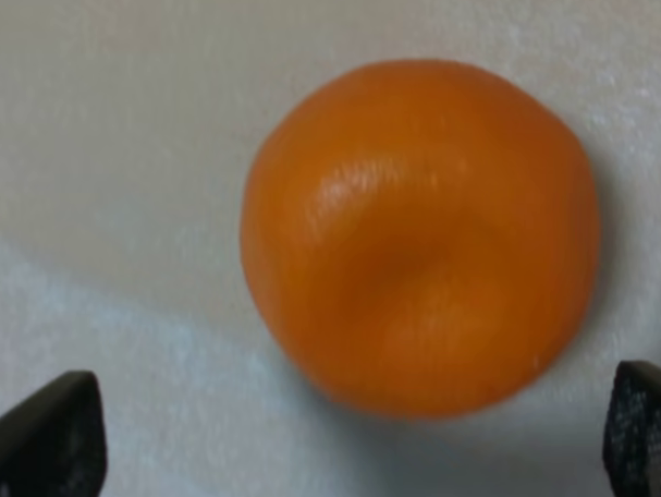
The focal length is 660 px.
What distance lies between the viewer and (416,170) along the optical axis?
0.115 meters

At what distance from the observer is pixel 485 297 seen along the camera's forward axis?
123 millimetres

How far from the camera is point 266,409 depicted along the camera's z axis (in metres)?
0.197

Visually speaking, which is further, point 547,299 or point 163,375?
point 163,375

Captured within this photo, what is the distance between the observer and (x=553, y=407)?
0.189 metres

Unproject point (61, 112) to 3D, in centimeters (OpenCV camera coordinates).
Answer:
(-7.1, -3.6, 17.8)

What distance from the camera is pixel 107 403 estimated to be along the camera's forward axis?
0.200 m

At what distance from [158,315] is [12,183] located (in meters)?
0.053

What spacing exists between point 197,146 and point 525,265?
96 mm

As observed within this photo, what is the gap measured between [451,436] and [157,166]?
0.113 meters

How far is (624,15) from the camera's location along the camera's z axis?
164 mm

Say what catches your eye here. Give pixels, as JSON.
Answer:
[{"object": "fruit", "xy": [421, 234]}]

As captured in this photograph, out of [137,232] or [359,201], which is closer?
[359,201]

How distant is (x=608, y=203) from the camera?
17.5 cm

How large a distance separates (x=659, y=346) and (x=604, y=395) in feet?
0.066

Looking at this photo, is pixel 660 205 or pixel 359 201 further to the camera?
pixel 660 205

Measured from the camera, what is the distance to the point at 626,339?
0.185 meters

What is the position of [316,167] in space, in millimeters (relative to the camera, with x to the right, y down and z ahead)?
(-3, -15, 121)
